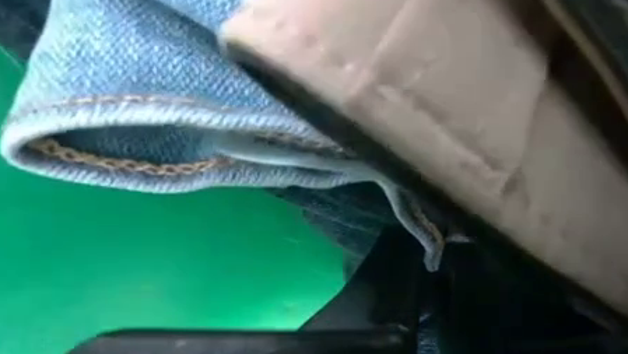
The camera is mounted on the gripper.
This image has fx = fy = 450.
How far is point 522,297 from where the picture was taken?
0.063 m
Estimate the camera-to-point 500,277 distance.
0.069 m
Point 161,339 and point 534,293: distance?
0.052 m
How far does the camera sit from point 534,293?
0.065 m
